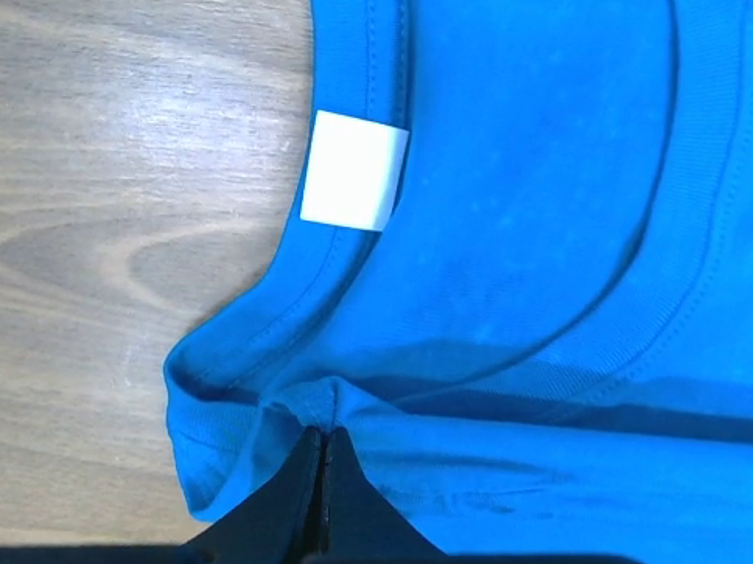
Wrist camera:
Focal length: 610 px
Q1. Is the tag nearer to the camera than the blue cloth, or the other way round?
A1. The tag

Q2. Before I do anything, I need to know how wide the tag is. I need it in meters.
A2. 0.023 m

